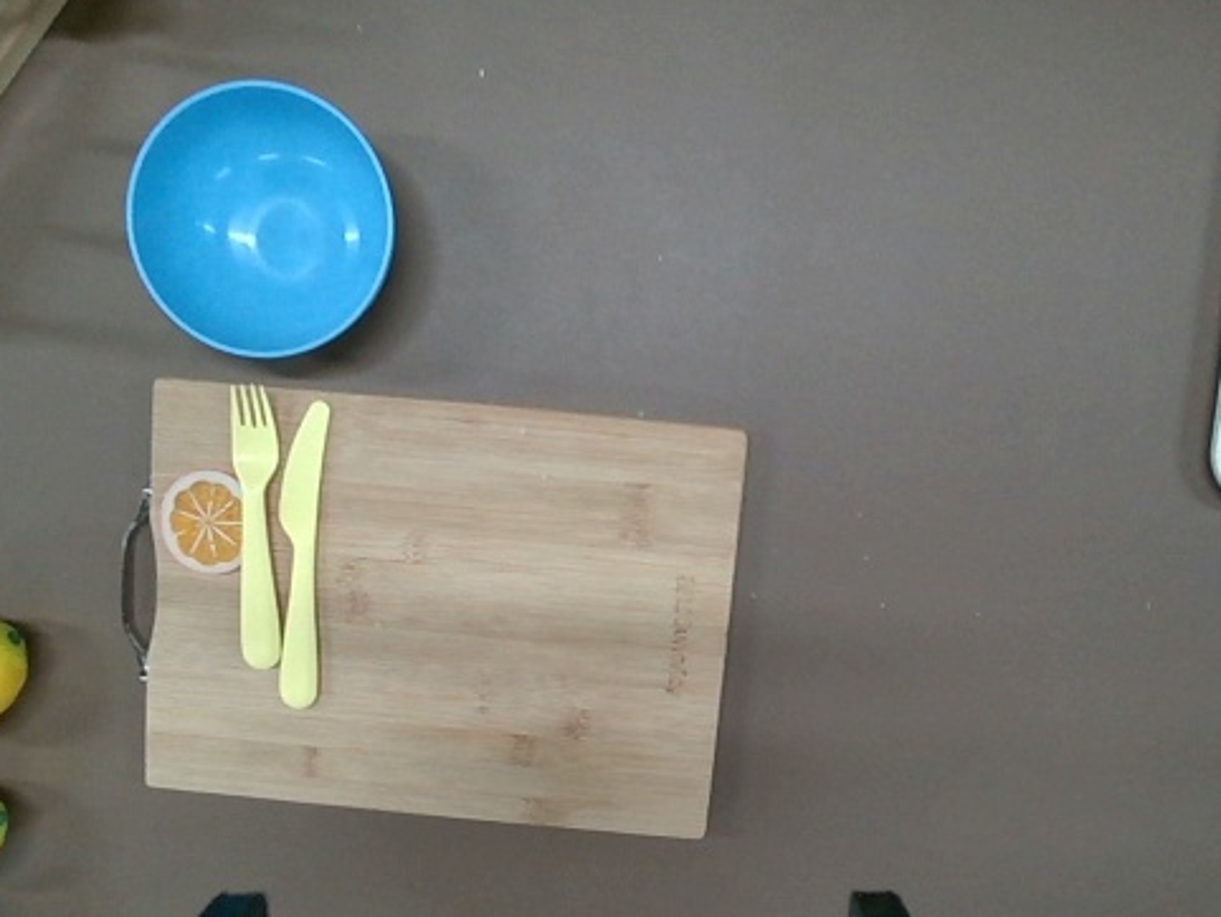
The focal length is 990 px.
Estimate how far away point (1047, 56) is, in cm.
52.6
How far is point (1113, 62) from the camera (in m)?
0.526
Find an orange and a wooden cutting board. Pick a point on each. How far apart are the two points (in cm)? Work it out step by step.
Orange: pixel (201, 507), depth ≈ 54.6 cm
Wooden cutting board: pixel (528, 563), depth ≈ 55.0 cm
Gap across the image ≈ 18.5 cm
Depth gap = 55.0 − 54.6 = 0.4 cm
Total distance = √(gap across the image² + depth gap²) = √(18.5² + 0.4²) = 18.5 cm
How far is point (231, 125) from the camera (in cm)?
50.1
